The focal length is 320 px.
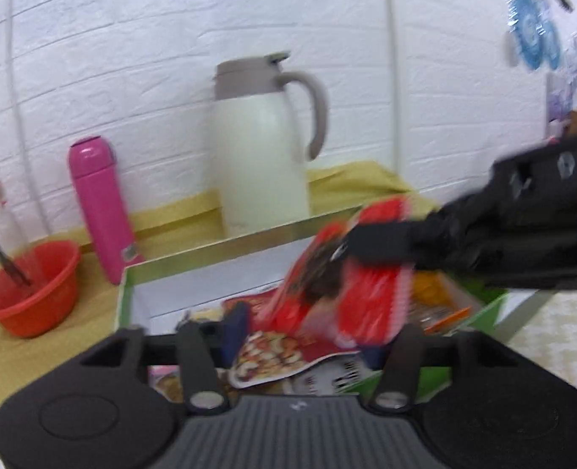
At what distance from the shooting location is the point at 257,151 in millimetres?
383

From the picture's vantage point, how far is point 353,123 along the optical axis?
1.819 feet

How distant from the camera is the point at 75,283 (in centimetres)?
35.2

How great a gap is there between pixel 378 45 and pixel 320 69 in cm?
14.0

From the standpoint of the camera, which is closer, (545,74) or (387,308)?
(387,308)

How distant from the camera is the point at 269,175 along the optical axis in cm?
39.6

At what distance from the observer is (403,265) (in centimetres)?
10.8

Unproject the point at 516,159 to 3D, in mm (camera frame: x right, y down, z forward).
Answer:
(59, -19, 65)

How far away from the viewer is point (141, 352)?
0.080 metres

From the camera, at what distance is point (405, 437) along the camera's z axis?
4.7 centimetres

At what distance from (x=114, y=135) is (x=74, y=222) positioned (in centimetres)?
15.4

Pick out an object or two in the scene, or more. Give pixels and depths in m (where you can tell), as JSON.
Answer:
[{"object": "yellow-clothed table", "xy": [3, 339]}, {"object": "green box", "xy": [123, 301], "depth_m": 0.250}]

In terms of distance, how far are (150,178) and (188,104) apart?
0.419 feet

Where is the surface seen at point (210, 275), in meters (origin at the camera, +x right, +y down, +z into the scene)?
(-0.083, 0.044, 0.326)

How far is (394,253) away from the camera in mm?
106

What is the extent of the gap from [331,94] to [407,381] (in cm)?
53.2

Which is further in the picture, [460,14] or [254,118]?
[460,14]

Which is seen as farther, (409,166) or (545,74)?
(545,74)
